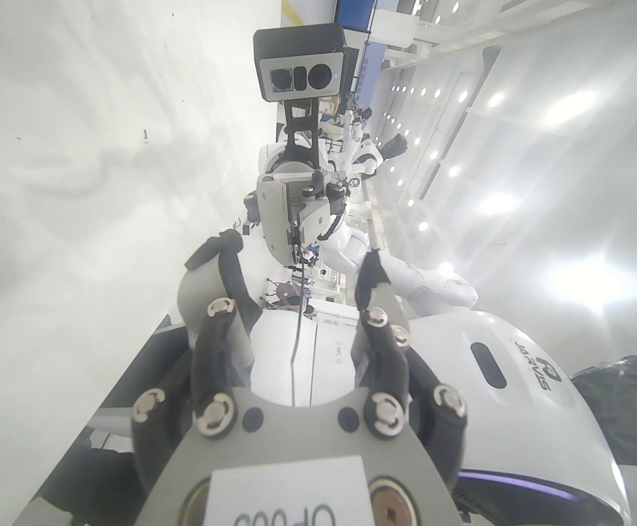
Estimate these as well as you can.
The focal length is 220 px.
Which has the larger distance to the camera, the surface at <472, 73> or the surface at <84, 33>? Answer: The surface at <472, 73> sits farther back.
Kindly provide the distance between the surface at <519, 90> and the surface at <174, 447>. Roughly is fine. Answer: The distance is about 6.2 m.
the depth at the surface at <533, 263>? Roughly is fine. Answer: About 3.9 m from the camera.
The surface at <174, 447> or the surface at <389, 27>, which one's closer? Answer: I'd say the surface at <174, 447>.
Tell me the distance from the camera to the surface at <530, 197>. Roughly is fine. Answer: Its depth is about 3.9 m.
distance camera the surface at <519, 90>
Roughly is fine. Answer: It's roughly 3.9 m from the lens.
